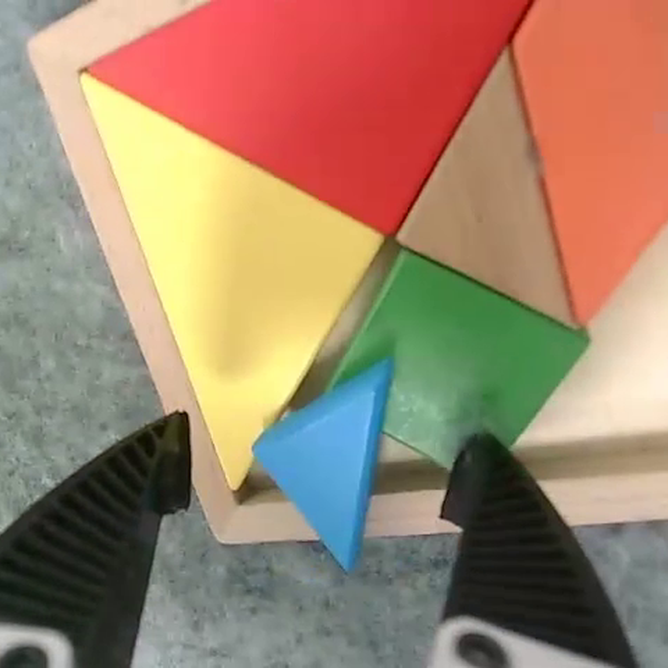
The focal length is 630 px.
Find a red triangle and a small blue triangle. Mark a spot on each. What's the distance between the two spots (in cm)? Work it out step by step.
Red triangle: pixel (327, 84), depth ≈ 11.5 cm
Small blue triangle: pixel (334, 430), depth ≈ 13.0 cm
Gap in the image plane ≈ 6.6 cm
Depth gap = 13.0 - 11.5 = 1.5 cm
Total distance = √(gap in the image plane² + depth gap²) = √(6.6² + 1.5²) = 6.8 cm
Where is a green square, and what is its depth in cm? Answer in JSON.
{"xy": [452, 355], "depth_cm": 12.2}
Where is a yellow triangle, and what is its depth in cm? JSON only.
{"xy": [216, 265], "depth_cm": 13.7}
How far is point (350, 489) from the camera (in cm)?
13.3
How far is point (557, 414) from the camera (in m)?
0.124
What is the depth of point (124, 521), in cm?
9.7
